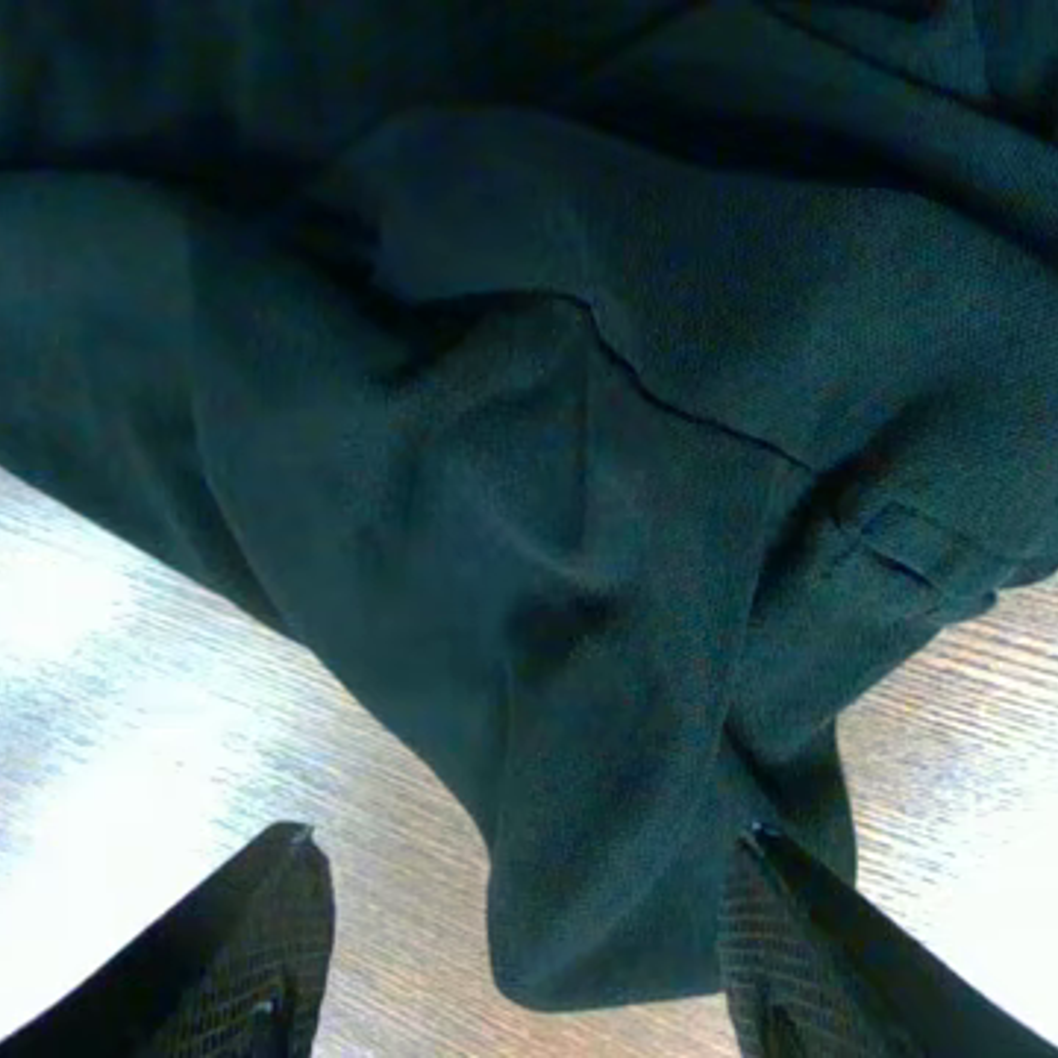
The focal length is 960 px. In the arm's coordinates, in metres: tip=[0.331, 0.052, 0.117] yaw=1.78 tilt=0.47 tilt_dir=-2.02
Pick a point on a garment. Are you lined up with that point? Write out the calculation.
Garment: pixel (589, 589)
Spot straight below the gripper: (700, 650)
Gap right in the picture: about -0.024 m
Gap up in the picture: about 0.008 m
Picture right, in the arm's axes = (cos(yaw), sin(yaw)) = (cos(1.78), sin(1.78)) = (-0.208, 0.978)
Picture up, in the arm's axes = (-sin(yaw), cos(yaw)) = (-0.978, -0.208)
Move = gap right * picture right + gap up * picture up = -0.024 * (-0.208, 0.978) + 0.008 * (-0.978, -0.208) = (-0.003, -0.025) m
New position = tip + move = (0.331, 0.052) + (-0.003, -0.025) = (0.328, 0.027) m
Length of the move = sqrt((-0.003)^2 + (-0.025)^2) = 0.025 m
Lined up (within 0.02 m)? 0.025 >= 0.02, so no
